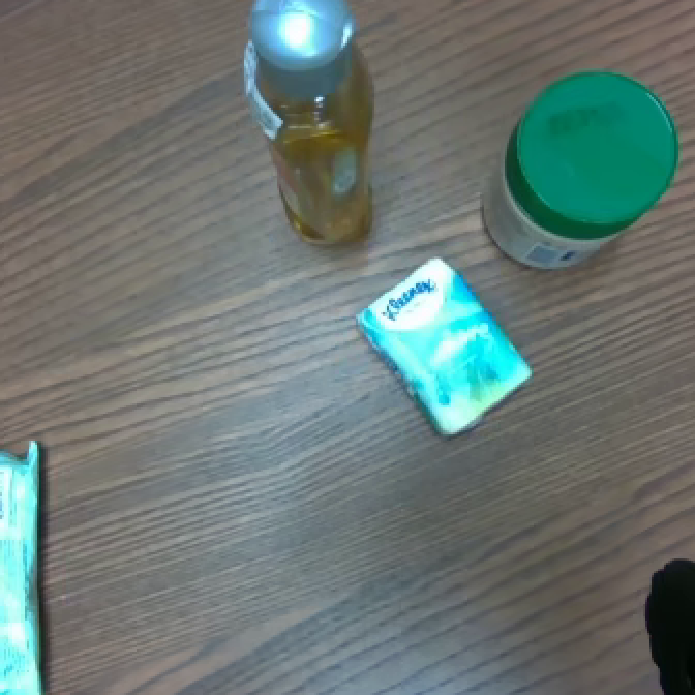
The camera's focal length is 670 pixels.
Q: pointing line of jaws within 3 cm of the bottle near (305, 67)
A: No
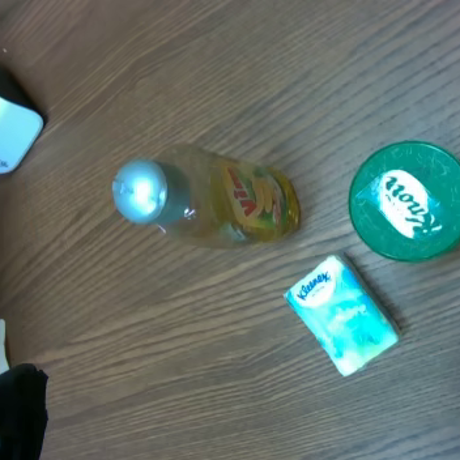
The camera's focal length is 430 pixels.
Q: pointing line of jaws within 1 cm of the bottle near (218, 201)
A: No
